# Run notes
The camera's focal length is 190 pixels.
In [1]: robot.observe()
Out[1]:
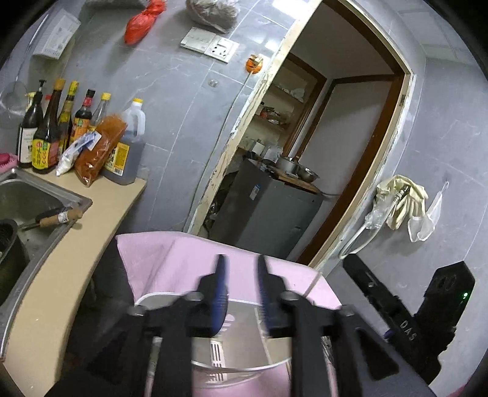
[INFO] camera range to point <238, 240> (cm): 123.5
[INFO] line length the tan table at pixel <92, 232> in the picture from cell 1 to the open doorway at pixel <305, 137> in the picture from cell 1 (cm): 192.1
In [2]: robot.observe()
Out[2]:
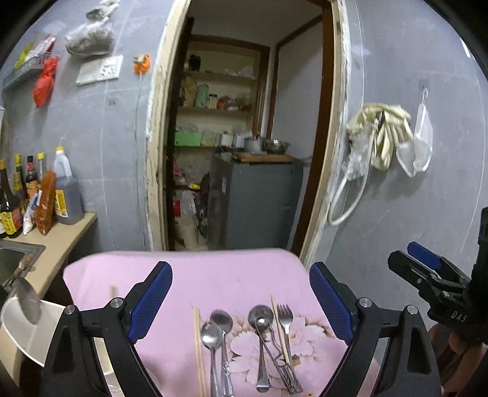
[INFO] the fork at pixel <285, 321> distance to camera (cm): 28.3
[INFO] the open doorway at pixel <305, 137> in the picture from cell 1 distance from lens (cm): 174.1
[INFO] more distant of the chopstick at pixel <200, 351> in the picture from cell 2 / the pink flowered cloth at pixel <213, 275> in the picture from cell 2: pink flowered cloth
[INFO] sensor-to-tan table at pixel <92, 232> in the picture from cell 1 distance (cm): 27.7
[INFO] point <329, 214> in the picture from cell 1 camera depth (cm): 99.4
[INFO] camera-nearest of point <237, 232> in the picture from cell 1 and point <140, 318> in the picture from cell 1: point <140, 318> in the picture from cell 1
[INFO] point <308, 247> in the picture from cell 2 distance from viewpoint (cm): 89.9
